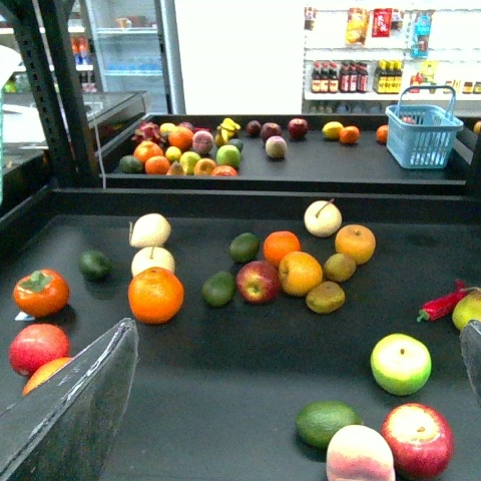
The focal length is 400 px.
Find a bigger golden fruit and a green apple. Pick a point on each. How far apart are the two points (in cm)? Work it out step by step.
Bigger golden fruit: at (299, 273), depth: about 74.7 cm
Green apple: at (401, 364), depth: about 56.1 cm
Gap across the image: about 17.3 cm
Depth gap = 74.7 - 56.1 = 18.6 cm
Total distance = sqrt(gap across the image^2 + depth gap^2) = sqrt(17.3^2 + 18.6^2) = 25.4 cm
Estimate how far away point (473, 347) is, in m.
0.096
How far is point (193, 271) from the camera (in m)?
0.853
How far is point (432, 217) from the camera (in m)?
1.028
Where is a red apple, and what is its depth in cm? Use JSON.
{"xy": [417, 439], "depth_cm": 45.7}
